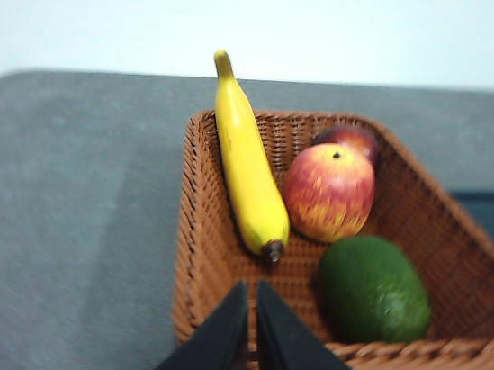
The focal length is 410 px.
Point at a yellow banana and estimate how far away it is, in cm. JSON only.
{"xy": [260, 212], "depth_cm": 28.6}
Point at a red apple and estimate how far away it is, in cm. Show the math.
Location: (330, 180)
Edges: (320, 240), (336, 144)
Size in pixels = sqrt((336 - 320)^2 + (240 - 144)^2) = 97 px
Actual size: about 7.6 cm
Depth = focal length * actual size / size in pixels = 410 * 7.6 / 97 = 32.1 cm
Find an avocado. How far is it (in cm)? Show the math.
Location: (370, 286)
Edges: (318, 288), (424, 288)
Size in pixels = 424 - 318 = 106 px
Actual size: about 6.1 cm
Depth = focal length * actual size / size in pixels = 410 * 6.1 / 106 = 23.6 cm
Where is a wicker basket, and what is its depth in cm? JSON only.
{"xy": [466, 307], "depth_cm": 25.0}
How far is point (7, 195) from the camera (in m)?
0.361
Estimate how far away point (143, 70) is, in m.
0.684
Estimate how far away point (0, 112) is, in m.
0.509
